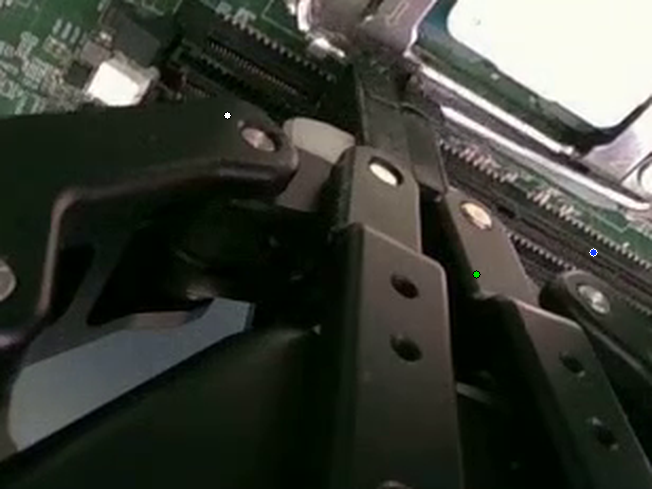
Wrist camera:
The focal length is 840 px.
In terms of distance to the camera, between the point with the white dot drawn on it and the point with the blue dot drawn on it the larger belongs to the point with the blue dot drawn on it.
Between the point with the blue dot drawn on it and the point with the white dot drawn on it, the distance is 3.7 inches.
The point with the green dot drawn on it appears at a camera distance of 4.3 inches.
